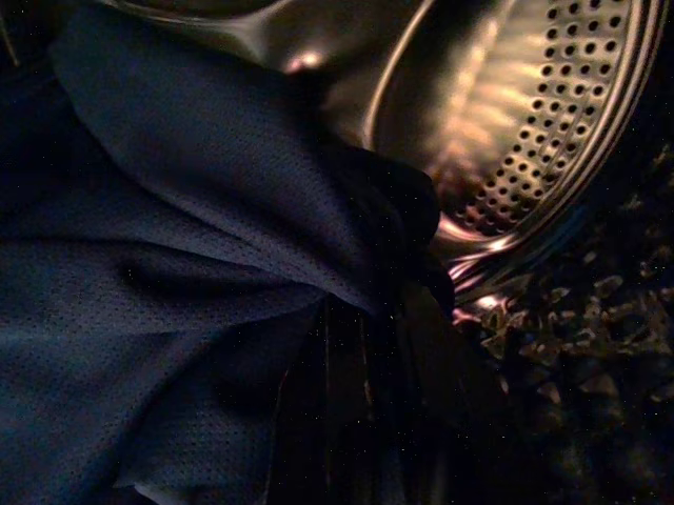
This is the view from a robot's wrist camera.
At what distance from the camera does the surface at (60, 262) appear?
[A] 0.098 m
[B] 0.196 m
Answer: A
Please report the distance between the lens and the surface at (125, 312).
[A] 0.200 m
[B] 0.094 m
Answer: B
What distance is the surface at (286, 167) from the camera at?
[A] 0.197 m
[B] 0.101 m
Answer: B
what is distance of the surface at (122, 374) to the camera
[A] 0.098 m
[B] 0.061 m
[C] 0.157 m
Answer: A
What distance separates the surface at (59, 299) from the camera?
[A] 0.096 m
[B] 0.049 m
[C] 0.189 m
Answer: A
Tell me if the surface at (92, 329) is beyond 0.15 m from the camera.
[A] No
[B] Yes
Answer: A
